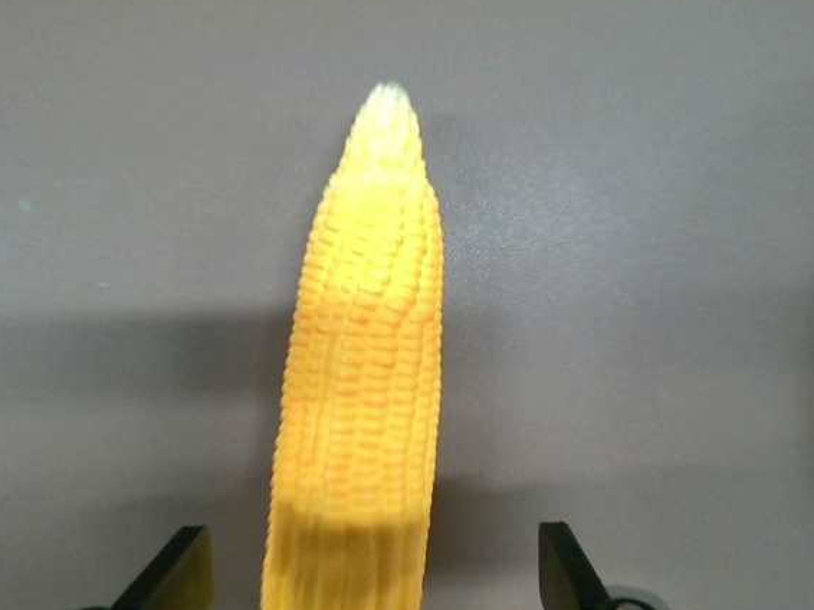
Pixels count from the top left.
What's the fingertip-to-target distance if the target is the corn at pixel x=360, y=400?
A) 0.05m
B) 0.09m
A) 0.05m

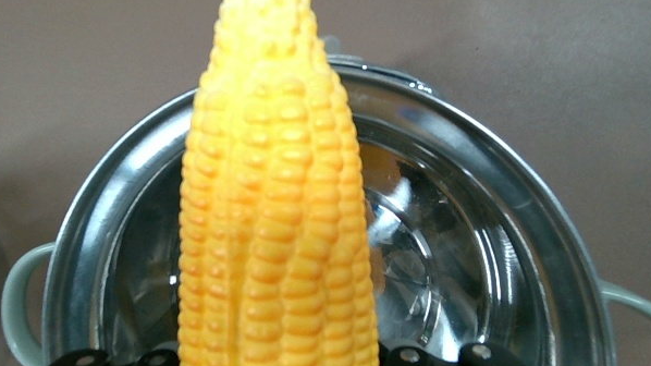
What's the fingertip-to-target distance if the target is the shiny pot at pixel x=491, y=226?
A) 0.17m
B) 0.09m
B) 0.09m

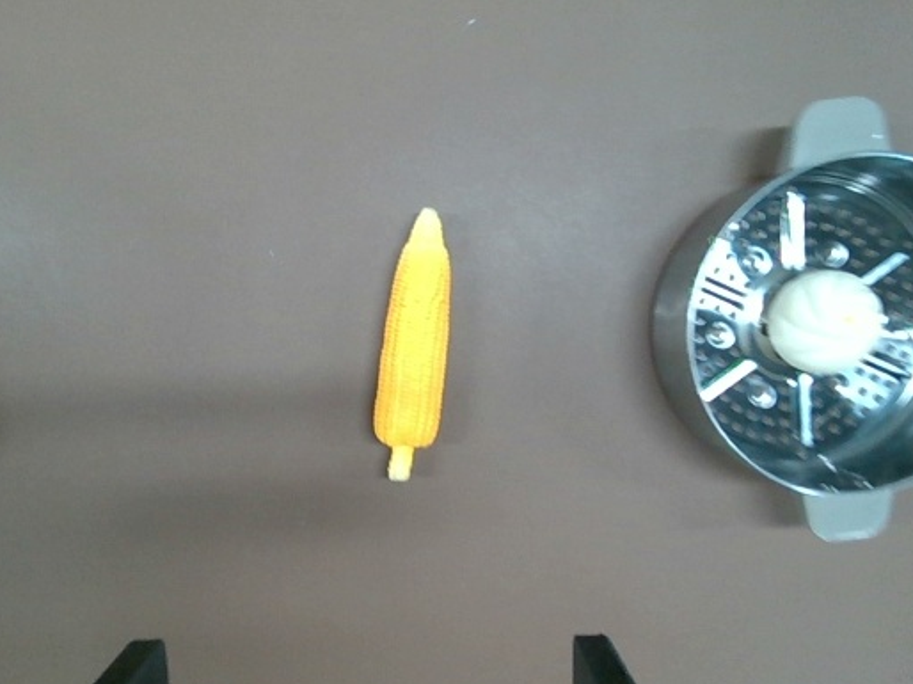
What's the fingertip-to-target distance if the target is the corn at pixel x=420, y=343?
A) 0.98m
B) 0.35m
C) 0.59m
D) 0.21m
B) 0.35m

